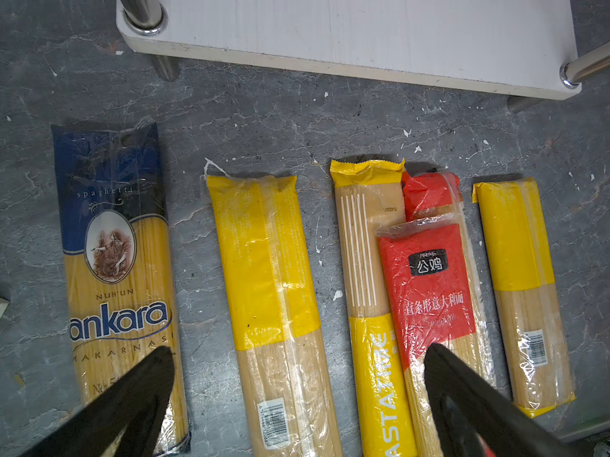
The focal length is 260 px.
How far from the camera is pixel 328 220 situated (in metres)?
0.290

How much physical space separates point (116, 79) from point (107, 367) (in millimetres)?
243

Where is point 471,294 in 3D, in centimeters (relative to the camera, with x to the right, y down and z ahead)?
(18.1, 6.6, 28.6)

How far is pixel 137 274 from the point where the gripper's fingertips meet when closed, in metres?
0.179

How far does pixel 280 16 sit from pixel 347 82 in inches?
4.43

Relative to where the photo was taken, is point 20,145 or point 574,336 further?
point 574,336

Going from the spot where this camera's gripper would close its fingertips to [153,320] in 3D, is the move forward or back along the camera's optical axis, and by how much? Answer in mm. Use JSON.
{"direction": "forward", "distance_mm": 118}

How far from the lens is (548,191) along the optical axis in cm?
37.9

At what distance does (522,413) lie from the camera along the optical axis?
66mm

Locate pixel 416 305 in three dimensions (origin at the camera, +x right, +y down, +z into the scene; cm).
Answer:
(11.0, 7.0, 25.8)

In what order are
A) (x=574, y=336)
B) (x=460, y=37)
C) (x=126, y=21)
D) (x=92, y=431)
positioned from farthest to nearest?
(x=574, y=336) → (x=460, y=37) → (x=126, y=21) → (x=92, y=431)

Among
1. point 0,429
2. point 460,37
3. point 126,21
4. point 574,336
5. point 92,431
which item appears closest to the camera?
point 92,431

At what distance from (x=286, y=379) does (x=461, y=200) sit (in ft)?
0.850

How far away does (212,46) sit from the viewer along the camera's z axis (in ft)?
0.662

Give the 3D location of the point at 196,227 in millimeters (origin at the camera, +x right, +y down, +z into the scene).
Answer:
(-108, -2, 252)

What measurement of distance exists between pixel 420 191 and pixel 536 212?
7.06 inches

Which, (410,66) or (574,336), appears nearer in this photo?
(410,66)

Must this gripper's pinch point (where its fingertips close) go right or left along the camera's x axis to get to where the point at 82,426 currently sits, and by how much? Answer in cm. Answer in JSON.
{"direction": "left", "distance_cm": 4.9}

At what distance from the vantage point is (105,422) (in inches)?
2.55

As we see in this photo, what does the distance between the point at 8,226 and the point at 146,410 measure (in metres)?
0.249

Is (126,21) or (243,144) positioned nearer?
(126,21)

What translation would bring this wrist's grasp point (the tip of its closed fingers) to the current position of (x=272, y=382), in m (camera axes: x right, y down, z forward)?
(-0.028, 0.085, 0.144)

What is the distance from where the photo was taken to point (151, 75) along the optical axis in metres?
0.249

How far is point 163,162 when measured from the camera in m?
0.247

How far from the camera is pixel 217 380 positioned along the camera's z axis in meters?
0.250

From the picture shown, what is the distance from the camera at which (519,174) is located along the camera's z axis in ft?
1.201

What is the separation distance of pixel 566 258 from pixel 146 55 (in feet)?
1.933
